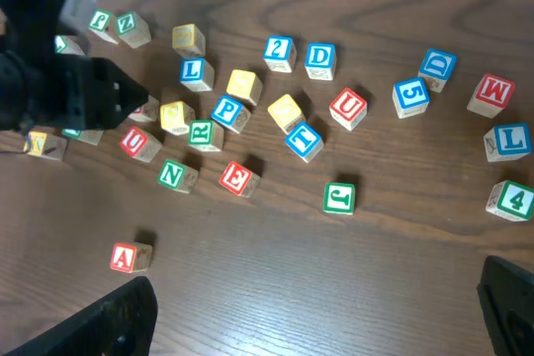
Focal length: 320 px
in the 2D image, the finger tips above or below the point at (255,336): above
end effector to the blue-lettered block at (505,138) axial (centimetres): 22.7
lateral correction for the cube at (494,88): right
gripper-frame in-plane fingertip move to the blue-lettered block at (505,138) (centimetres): right by 19.3 / down by 2.5
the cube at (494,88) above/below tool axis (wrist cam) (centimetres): up by 1.9
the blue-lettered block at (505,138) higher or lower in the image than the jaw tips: higher
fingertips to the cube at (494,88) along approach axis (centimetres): 25.8
